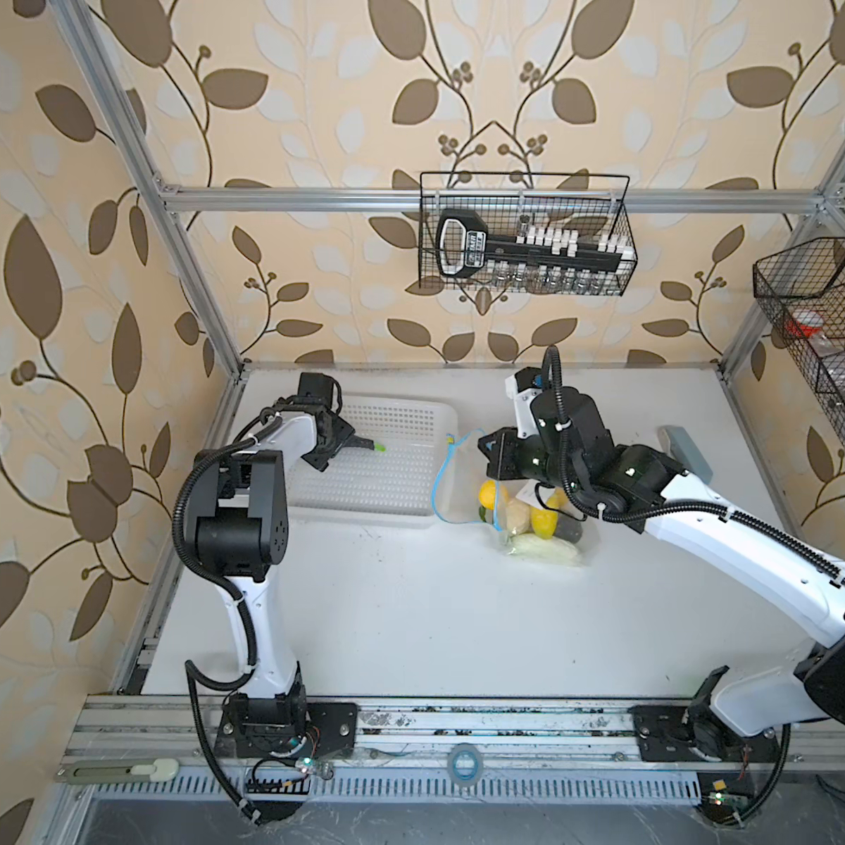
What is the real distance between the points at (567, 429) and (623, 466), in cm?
7.1
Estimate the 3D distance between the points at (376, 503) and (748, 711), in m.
0.657
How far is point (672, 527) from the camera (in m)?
0.506
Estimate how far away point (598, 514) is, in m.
0.535
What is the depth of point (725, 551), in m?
0.475
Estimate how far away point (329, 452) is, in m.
0.929
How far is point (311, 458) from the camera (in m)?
0.945
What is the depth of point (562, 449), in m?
0.572
